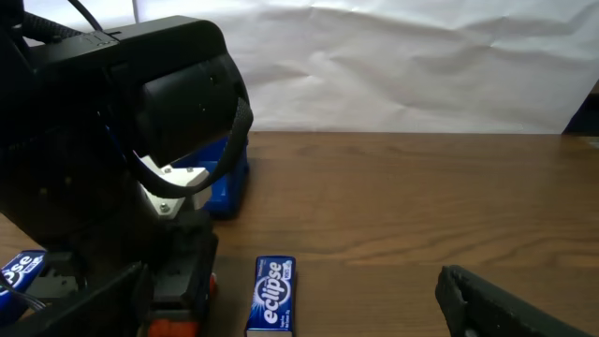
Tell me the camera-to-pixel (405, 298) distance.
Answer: 282 mm
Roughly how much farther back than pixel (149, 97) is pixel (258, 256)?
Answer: 176 mm
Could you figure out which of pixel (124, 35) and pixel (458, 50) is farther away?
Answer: pixel (458, 50)
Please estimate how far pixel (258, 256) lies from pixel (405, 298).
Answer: 146 mm
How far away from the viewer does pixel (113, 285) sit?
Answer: 77 mm
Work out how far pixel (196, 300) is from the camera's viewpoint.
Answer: 185 mm
